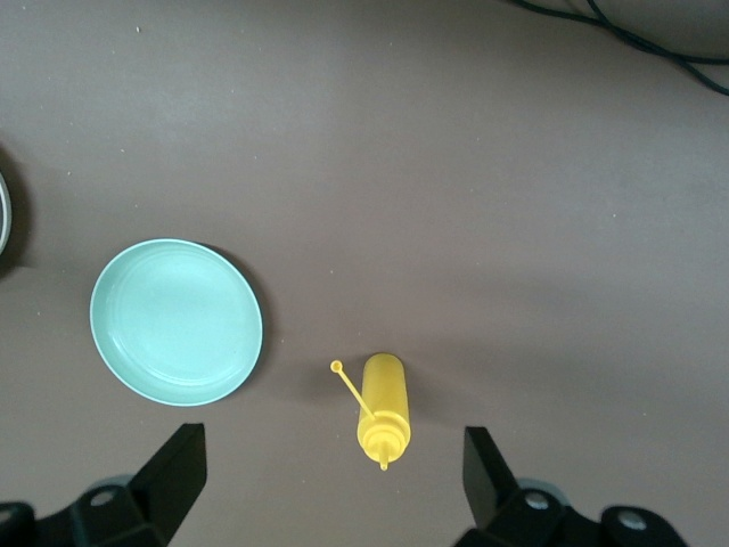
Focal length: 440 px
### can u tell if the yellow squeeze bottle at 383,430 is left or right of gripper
right

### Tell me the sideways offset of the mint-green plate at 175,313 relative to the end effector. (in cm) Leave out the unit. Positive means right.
-21.0

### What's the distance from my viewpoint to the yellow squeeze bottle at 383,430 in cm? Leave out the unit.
38.1

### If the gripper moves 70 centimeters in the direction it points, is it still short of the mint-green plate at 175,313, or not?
no

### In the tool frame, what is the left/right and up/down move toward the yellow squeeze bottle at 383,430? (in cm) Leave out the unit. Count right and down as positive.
(2.7, 9.9)

